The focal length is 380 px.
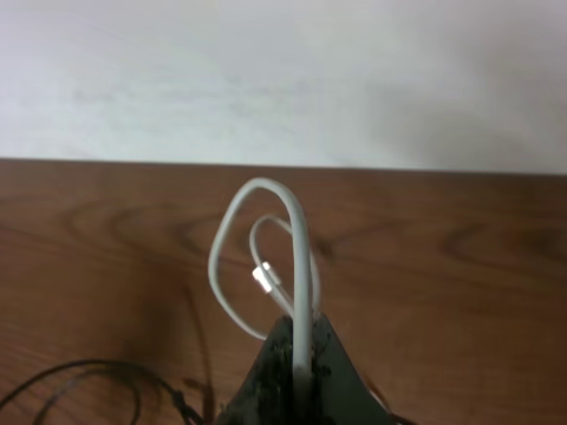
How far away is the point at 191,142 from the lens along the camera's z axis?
0.503 meters

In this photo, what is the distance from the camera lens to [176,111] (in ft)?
1.463

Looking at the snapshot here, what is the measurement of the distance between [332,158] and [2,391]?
50.4cm

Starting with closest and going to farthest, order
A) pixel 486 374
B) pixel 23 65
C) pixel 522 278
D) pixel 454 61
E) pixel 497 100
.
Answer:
1. pixel 454 61
2. pixel 497 100
3. pixel 486 374
4. pixel 522 278
5. pixel 23 65

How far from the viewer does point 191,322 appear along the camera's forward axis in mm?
457

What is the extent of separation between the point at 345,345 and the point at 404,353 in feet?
0.195

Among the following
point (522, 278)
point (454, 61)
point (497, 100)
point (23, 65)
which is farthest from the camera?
point (23, 65)

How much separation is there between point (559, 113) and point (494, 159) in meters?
0.086

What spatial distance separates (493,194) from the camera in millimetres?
427

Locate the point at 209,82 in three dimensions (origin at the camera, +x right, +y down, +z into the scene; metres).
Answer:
(-0.074, -0.131, 0.385)

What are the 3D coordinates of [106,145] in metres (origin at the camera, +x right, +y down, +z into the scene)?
(-0.258, -0.098, 0.563)

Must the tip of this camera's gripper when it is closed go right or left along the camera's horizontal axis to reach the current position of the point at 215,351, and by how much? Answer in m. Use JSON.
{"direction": "left", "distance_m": 0.078}

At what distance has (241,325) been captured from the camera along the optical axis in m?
0.429

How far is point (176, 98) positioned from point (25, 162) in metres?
0.408

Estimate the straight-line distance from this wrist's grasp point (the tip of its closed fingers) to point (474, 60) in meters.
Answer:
0.295

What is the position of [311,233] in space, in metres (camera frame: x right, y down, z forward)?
(0.034, 0.025, 0.465)

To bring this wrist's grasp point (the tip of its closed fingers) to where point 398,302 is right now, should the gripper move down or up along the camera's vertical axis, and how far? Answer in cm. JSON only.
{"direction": "down", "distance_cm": 6.2}

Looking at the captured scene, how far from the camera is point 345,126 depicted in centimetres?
40.9

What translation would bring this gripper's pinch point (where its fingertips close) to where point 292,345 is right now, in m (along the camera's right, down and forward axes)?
(0.000, -0.009, -0.020)

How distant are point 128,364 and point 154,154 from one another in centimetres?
28.3

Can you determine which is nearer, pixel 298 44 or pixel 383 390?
pixel 298 44

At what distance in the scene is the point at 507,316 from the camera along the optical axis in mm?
372

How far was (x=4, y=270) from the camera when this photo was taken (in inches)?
22.38

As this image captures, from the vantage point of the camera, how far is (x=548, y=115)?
0.334m

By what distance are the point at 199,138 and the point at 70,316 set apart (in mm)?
288
